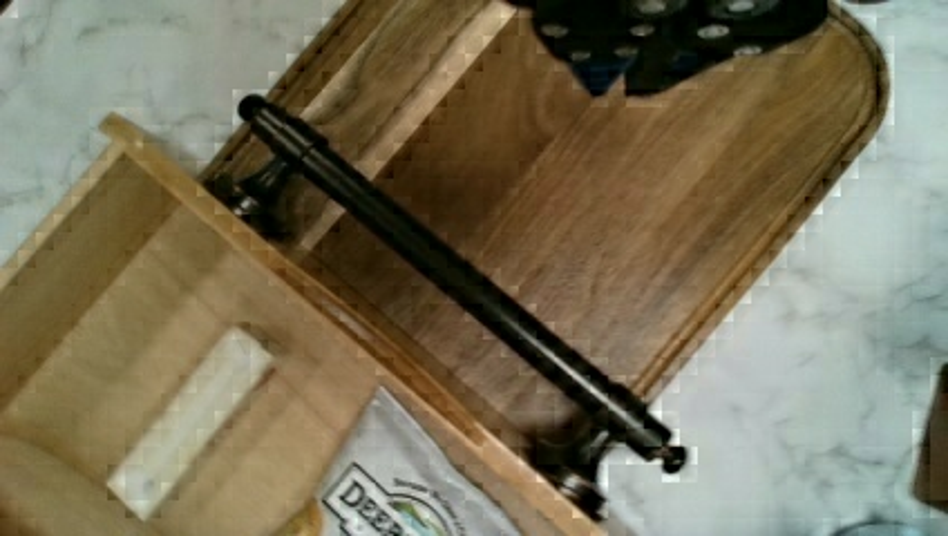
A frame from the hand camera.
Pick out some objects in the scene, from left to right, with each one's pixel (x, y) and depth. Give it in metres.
- white rectangular block: [238, 360], 0.393 m
- silver snack bag: [390, 479], 0.387 m
- wooden drawer: [627, 226], 0.427 m
- wooden cutting board: [629, 226], 0.427 m

